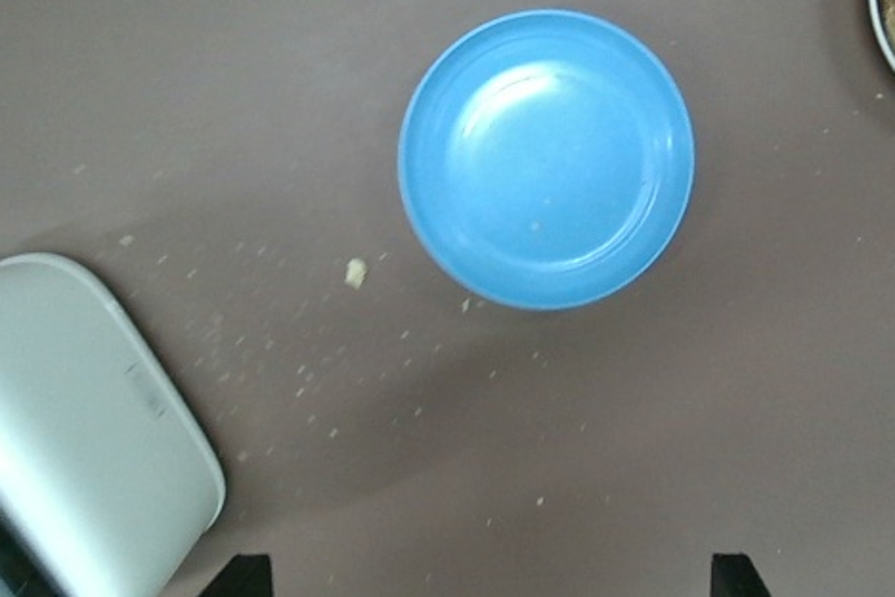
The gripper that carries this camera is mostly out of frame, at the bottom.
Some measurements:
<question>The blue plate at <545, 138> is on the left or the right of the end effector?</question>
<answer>Right.</answer>
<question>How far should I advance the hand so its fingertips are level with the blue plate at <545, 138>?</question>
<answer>35.7 centimetres.</answer>
